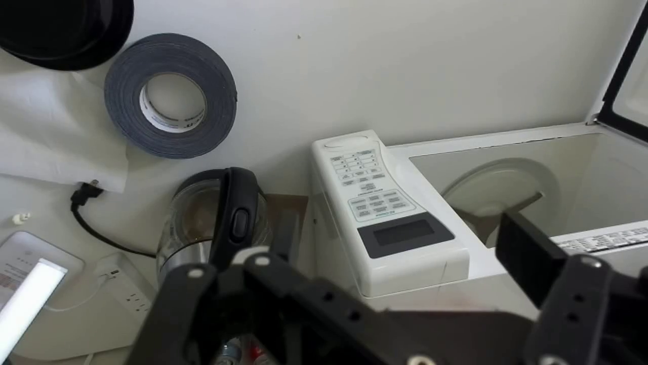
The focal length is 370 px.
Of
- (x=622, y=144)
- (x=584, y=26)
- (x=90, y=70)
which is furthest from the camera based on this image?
(x=622, y=144)

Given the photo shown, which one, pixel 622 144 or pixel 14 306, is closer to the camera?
pixel 14 306

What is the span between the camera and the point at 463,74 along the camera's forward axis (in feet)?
1.873

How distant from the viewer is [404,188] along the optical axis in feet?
1.401

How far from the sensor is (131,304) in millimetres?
660

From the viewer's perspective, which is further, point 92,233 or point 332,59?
point 92,233

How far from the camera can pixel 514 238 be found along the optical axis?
0.146 metres

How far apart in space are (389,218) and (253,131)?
0.876 ft

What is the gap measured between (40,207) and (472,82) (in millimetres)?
677

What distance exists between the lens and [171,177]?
1.849 feet

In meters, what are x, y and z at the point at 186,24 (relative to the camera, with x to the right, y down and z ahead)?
(-0.175, -0.198, 0.459)

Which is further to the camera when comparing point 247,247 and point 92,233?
point 92,233

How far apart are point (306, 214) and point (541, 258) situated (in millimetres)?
529

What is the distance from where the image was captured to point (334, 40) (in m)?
0.504

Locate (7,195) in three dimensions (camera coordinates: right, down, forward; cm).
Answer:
(-45.4, 1.6, 52.9)

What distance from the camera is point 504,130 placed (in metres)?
0.641

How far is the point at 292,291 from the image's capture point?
0.305ft

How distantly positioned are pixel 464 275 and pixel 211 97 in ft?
1.166

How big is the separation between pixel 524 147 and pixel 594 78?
0.539ft

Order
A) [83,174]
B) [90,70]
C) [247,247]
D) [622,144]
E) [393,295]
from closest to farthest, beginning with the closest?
[393,295], [247,247], [90,70], [83,174], [622,144]

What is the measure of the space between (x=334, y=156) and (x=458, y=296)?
24.4 centimetres

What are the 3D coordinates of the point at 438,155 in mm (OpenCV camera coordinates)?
(176, -45, 588)

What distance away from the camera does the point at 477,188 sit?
25.21 inches
